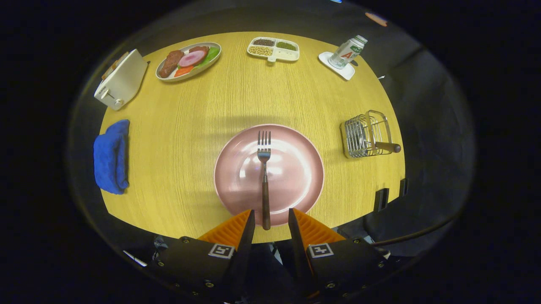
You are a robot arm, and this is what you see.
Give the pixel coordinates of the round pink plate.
column 296, row 185

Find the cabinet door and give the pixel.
I can't find the cabinet door in this picture.

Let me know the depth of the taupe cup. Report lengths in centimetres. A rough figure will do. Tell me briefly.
I can't find the taupe cup in this picture.

